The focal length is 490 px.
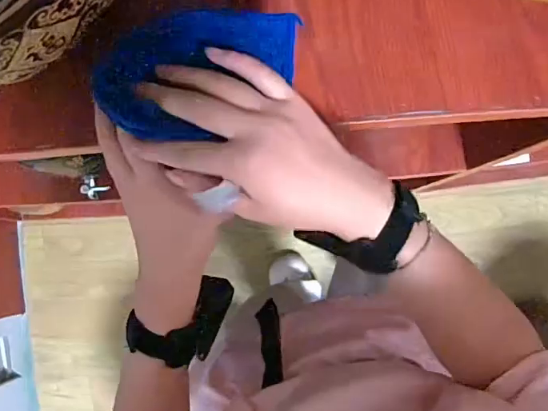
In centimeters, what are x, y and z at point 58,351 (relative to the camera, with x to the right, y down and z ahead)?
(-68.7, 49.6, 145.4)

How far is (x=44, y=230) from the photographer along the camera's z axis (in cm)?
139.6

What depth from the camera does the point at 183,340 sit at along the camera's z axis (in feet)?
1.31

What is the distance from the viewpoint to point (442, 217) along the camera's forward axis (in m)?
1.40

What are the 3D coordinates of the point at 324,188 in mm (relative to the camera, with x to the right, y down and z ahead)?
(30, -10, 293)

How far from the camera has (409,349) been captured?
1.533 ft

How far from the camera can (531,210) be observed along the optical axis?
135.7 centimetres

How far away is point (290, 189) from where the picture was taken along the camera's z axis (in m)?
0.29

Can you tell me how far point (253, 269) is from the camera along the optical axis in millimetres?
1372

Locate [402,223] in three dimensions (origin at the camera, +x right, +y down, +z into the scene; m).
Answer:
(0.082, 0.012, 0.308)

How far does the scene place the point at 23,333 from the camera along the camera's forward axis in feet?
4.77

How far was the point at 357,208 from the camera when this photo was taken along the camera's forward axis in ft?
0.98
